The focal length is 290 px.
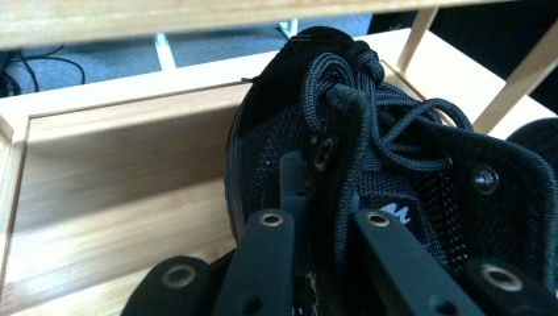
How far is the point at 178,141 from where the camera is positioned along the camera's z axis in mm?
278

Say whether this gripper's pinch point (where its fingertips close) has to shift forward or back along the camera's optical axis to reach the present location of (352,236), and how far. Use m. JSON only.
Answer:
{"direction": "back", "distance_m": 0.039}

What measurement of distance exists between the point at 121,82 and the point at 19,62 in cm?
148.1

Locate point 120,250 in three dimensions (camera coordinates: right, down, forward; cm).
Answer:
(-11.6, 6.8, 20.7)

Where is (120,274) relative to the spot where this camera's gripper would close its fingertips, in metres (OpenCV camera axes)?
(-0.120, 0.073, 0.084)

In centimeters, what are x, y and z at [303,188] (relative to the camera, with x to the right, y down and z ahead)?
(0.7, 0.9, 8.6)

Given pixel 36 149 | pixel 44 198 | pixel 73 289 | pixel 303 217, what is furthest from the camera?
pixel 36 149

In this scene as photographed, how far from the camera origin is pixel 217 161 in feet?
0.883

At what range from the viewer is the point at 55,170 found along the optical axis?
0.243 metres

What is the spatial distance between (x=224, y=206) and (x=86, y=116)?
0.176m

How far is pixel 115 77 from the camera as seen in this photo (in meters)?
1.320

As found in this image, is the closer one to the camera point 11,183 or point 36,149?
point 11,183

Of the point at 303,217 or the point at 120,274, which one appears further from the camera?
the point at 120,274

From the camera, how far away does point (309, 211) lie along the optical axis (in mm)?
83

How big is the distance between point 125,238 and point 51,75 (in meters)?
1.478

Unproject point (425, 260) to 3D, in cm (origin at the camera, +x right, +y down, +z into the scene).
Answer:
(3.0, 2.1, 5.8)

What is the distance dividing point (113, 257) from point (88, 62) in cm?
151.4

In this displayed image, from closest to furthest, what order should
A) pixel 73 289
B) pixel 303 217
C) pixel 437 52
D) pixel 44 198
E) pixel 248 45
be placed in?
1. pixel 303 217
2. pixel 73 289
3. pixel 44 198
4. pixel 437 52
5. pixel 248 45

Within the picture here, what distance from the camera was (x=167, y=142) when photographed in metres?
0.276

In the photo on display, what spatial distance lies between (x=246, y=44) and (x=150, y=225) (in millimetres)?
1539

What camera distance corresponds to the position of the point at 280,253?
60 mm

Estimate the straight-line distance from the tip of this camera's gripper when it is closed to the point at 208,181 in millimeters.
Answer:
158

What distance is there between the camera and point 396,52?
1.413 ft

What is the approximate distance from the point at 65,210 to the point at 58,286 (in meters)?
0.060

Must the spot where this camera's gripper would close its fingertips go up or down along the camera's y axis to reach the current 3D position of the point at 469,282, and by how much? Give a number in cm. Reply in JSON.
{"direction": "down", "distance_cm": 1.7}

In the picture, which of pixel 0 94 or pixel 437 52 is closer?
pixel 437 52

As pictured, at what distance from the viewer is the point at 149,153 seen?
265mm
